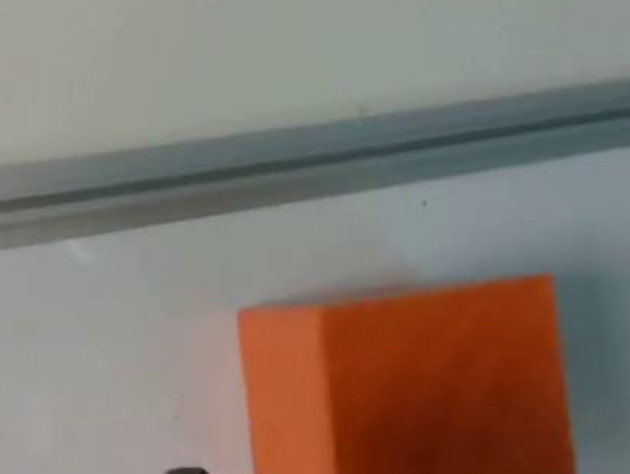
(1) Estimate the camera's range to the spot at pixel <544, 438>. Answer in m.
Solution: around 0.180 meters
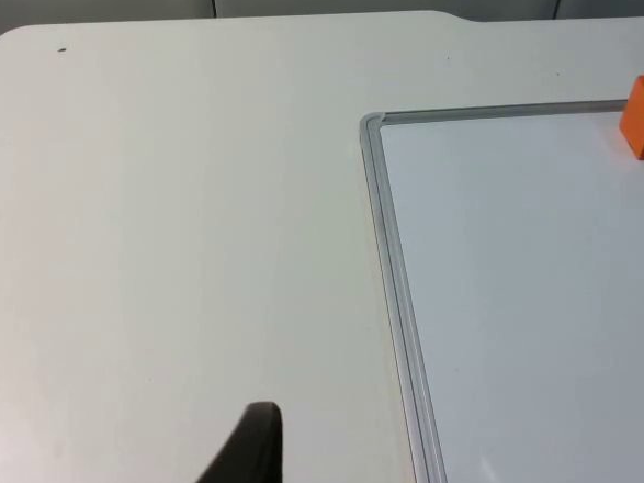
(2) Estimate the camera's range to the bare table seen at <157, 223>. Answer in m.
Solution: around 0.521 meters
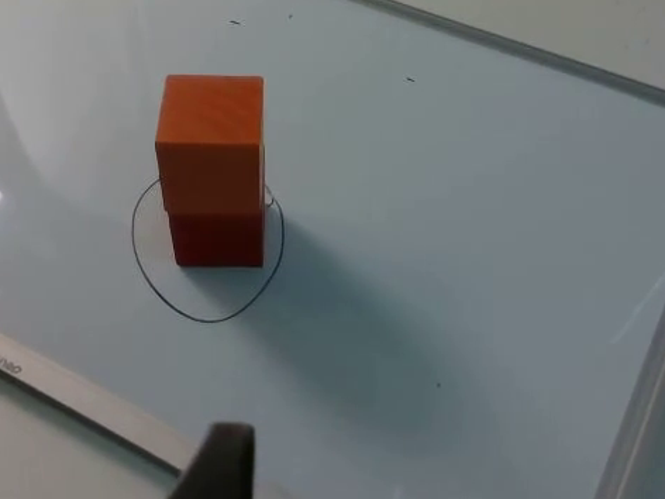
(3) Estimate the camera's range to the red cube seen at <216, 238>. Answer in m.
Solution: around 0.451 meters
